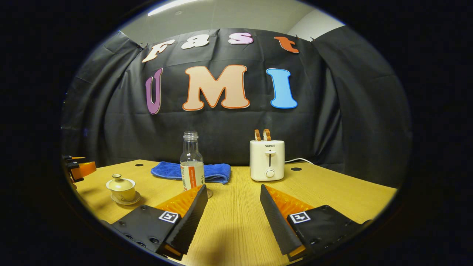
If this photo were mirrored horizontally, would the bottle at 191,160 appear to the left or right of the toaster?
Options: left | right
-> right
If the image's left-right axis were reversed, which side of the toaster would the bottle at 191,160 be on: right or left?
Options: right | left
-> right
